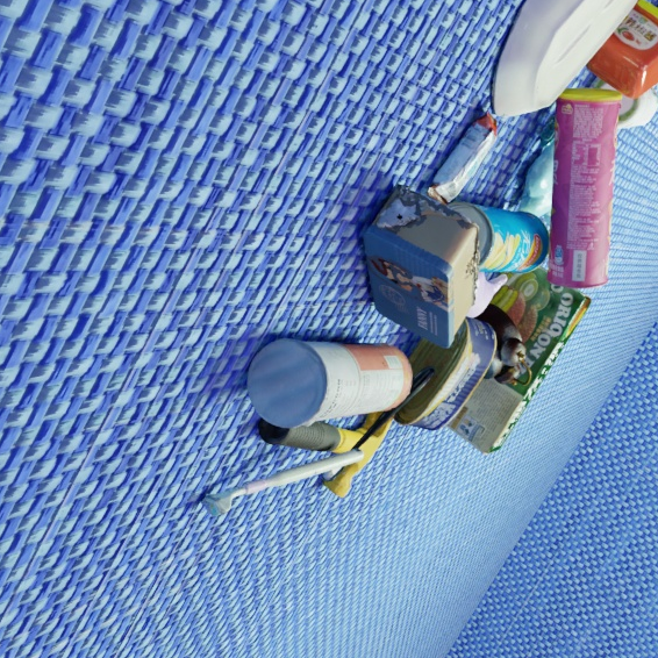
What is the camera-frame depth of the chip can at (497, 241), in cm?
111.8
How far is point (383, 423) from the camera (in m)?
1.109
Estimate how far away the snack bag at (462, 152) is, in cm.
97.9
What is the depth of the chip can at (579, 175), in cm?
115.8
